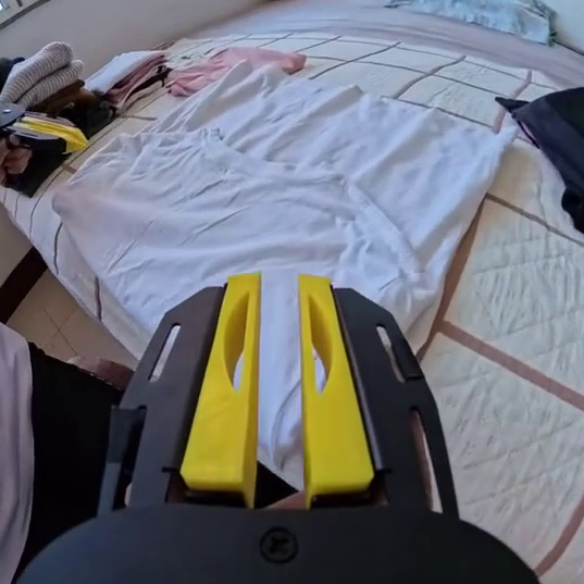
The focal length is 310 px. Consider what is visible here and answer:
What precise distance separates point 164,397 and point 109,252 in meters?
0.416

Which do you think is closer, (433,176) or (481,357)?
(481,357)

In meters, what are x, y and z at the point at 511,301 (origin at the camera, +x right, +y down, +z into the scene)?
(0.218, 0.006, 0.259)

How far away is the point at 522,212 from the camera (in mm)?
325

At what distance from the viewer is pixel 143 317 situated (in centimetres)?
34.4

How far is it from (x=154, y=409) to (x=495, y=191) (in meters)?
0.447

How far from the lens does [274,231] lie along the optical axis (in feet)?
1.143

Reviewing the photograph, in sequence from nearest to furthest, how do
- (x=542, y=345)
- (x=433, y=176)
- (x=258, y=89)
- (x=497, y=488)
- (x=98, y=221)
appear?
(x=497, y=488), (x=542, y=345), (x=433, y=176), (x=98, y=221), (x=258, y=89)

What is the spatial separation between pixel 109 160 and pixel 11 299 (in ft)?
4.910

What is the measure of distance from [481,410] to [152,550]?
0.258 metres

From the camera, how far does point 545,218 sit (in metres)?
0.317

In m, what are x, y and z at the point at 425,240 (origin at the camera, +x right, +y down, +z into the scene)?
(0.140, -0.055, 0.304)

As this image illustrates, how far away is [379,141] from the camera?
0.430m

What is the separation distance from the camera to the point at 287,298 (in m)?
0.297

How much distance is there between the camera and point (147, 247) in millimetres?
384

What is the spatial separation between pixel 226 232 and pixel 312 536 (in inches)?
13.83

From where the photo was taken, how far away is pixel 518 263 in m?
0.282

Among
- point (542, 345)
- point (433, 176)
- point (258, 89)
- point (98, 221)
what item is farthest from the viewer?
point (258, 89)

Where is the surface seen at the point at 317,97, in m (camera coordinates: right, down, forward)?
(0.050, -0.388, 0.545)

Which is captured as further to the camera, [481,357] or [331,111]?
[331,111]

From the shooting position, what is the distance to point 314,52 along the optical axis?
0.734 metres

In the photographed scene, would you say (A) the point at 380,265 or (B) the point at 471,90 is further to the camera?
(B) the point at 471,90

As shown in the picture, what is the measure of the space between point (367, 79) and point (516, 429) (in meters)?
0.697
